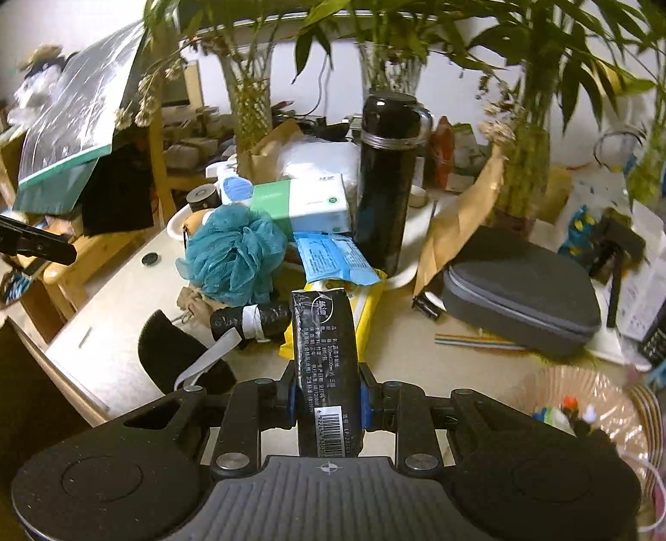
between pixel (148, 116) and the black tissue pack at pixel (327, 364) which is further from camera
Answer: pixel (148, 116)
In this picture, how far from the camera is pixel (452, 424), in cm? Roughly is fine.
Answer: 8 cm
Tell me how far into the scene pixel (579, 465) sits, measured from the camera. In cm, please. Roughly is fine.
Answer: 4 cm
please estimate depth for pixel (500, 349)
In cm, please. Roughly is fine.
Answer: 35 cm
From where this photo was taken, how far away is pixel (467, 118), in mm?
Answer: 819 mm
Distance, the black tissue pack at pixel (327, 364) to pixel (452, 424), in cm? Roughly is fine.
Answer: 5 cm
